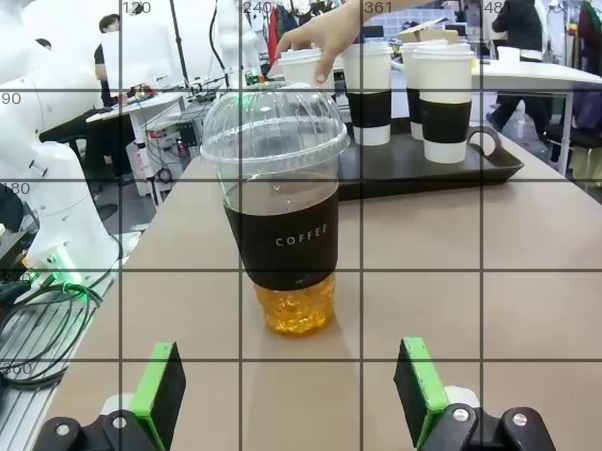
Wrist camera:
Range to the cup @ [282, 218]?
Somewhere near 22.4 cm.

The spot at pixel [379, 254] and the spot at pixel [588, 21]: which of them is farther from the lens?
It's the spot at pixel [588, 21].

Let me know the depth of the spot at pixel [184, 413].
Around 23.2 cm.

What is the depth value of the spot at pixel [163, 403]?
That's 10.4 cm.

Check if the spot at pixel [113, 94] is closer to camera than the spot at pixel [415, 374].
no

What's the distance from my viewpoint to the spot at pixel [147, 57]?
Depth: 205.3 cm.

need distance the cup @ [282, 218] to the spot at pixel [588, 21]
About 483.7 cm apart.

